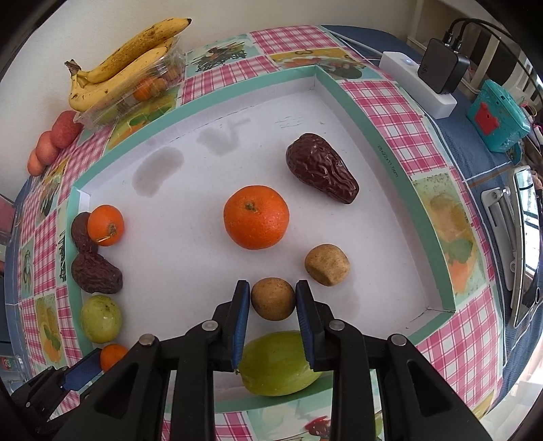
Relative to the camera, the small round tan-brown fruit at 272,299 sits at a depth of 0.11 m.
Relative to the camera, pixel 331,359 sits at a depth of 0.06 m.
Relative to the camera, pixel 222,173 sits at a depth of 0.16 m.
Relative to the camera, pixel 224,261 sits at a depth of 0.14 m.
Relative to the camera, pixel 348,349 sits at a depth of 0.06 m.
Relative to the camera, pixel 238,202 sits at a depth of 0.11 m.
